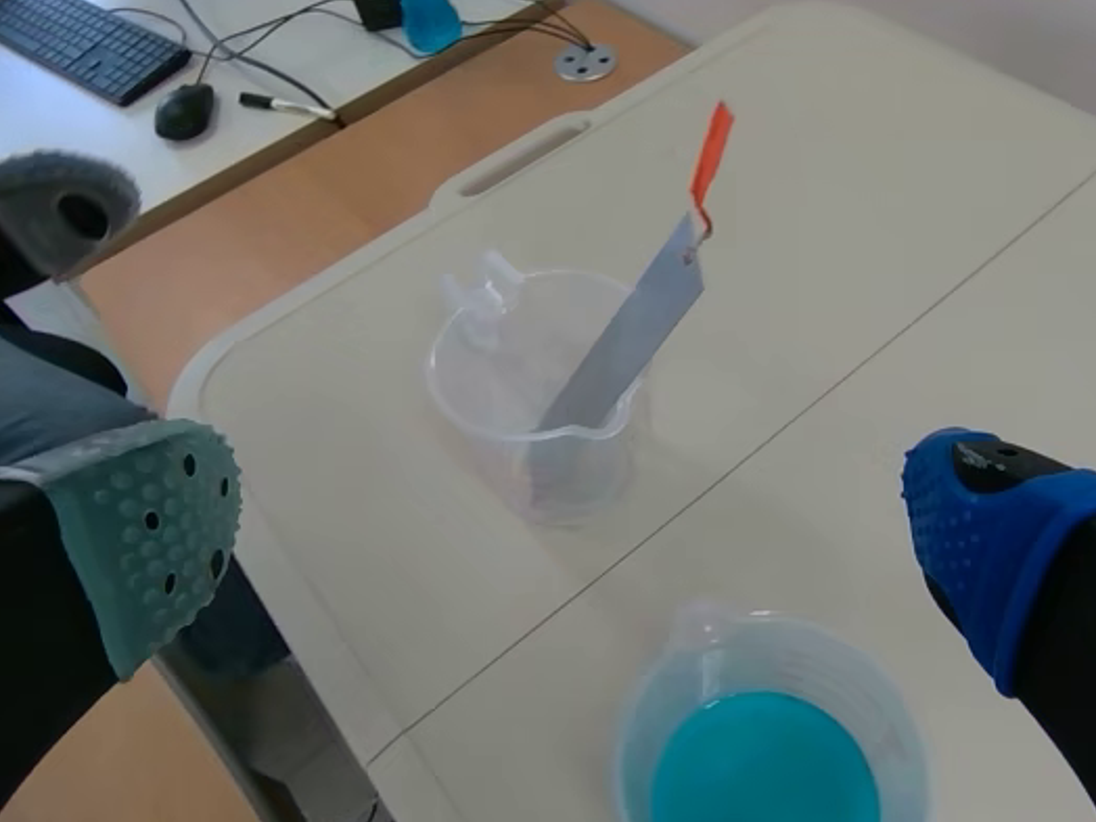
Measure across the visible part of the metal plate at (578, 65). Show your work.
True size ≈ 7.4 cm
Opposite edges: (555, 62), (615, 62)
Size in pixels = 615 - 555 = 60 px
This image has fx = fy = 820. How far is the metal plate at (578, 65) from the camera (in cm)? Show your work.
Distance = focal length × true size / size in pixels = 820 × 7.4 / 60 = 101.1 cm
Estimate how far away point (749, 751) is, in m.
0.298
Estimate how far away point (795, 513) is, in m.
0.378
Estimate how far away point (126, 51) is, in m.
1.051
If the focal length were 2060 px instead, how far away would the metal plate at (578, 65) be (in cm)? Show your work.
Distance = focal length × true size / size in pixels = 2060 × 7.4 / 60 = 254.1 cm
